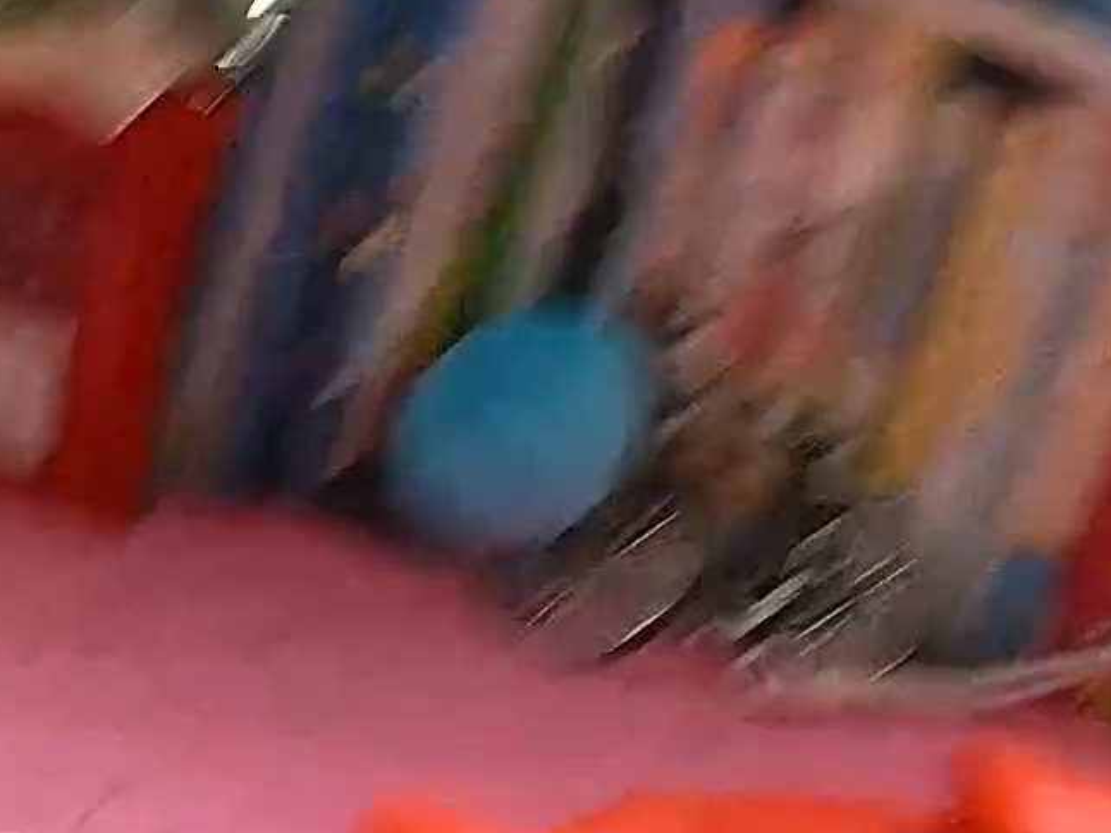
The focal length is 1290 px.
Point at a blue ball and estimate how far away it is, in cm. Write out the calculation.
Location: (527, 422)
Edges: (417, 534), (624, 328)
Span in pixels = sqrt((624 - 417)^2 + (534 - 328)^2) = 292 px
True span: about 8.7 cm
Depth = focal length * true span / span in pixels = 1290 * 8.7 / 292 = 38.4 cm
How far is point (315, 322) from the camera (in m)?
0.38
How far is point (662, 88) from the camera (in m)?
0.37
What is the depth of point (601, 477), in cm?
37.8
